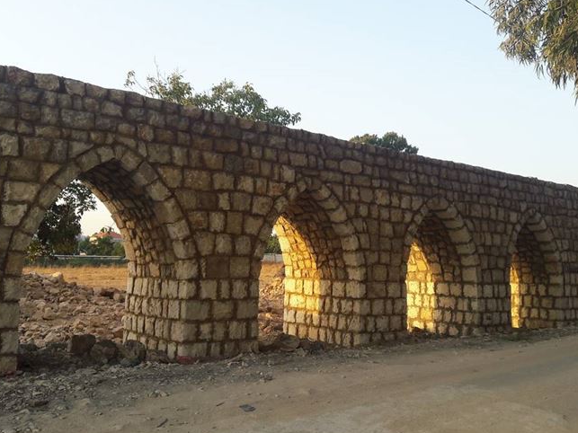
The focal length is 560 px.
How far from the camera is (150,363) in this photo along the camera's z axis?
7023 mm

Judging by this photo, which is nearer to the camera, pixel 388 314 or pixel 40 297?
pixel 388 314

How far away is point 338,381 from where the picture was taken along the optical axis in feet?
21.2

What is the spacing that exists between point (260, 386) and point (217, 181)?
307 cm

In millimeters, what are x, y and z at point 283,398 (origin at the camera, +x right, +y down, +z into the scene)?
(-53, 1826, 5637)

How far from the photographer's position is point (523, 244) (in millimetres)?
14192

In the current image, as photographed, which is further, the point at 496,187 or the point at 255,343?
the point at 496,187

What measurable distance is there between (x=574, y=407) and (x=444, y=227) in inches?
257

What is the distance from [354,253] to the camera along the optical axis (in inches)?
379

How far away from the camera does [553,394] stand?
5.84 m

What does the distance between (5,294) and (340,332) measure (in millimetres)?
5539

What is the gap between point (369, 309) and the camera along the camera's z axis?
9677mm

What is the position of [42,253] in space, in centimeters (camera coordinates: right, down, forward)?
(-482, 73, 1109)

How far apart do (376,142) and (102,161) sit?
31166 mm

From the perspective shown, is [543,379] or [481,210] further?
[481,210]

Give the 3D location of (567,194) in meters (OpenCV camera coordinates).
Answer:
(7.33, -0.58, 14.51)

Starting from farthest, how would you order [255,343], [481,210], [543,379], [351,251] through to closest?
[481,210], [351,251], [255,343], [543,379]

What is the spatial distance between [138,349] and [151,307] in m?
0.96

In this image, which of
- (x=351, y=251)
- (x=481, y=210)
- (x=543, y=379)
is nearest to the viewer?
(x=543, y=379)

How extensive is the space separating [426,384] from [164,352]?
3495 mm

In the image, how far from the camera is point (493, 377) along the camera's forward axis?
671 cm

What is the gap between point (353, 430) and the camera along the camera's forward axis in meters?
4.57

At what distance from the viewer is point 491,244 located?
472 inches
